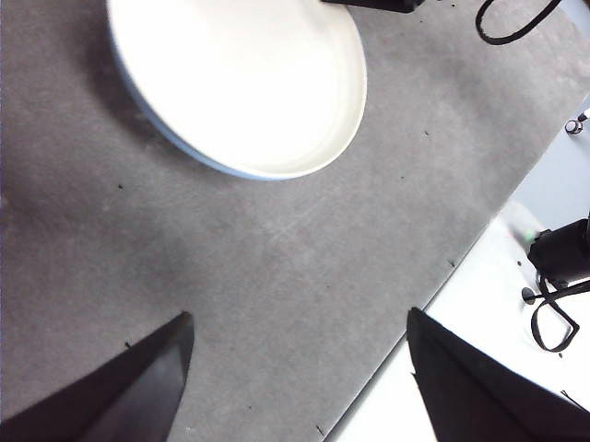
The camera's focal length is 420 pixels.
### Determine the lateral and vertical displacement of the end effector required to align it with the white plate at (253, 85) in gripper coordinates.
left 0.042 m, then up 0.055 m

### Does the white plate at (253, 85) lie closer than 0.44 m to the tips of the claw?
yes

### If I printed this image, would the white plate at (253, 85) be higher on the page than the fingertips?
yes

